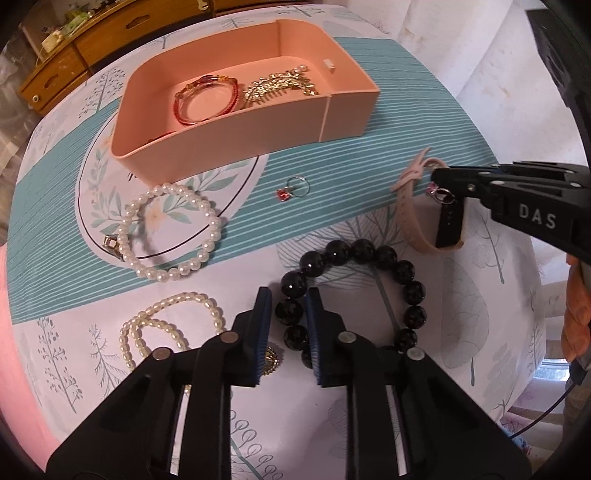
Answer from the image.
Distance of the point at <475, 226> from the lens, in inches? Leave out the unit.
5.7
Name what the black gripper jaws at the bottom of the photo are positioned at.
A bracelet of black beads
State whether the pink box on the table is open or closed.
The pink box is open.
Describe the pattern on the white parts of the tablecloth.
Line drawings of leaves and plants
